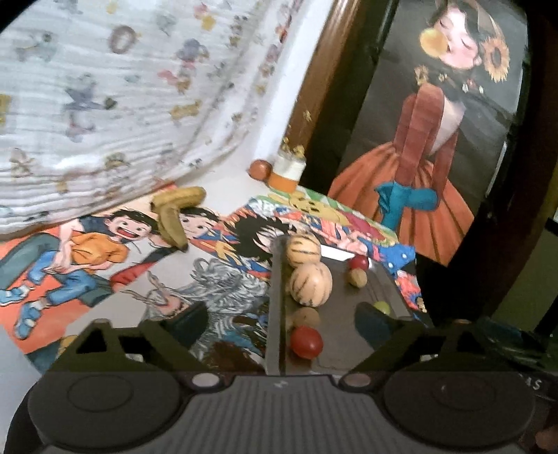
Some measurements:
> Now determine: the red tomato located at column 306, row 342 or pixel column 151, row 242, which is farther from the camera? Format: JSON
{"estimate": "pixel column 151, row 242"}
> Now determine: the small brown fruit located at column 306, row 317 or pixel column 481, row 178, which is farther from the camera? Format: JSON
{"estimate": "pixel column 481, row 178"}
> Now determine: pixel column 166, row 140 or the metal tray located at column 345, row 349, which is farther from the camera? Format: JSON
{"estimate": "pixel column 166, row 140"}
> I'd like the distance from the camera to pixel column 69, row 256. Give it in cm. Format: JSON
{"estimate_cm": 21.1}
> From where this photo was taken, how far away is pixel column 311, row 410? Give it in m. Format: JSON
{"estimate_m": 0.048}
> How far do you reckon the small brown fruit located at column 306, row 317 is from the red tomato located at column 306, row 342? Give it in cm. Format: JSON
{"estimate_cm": 3.3}
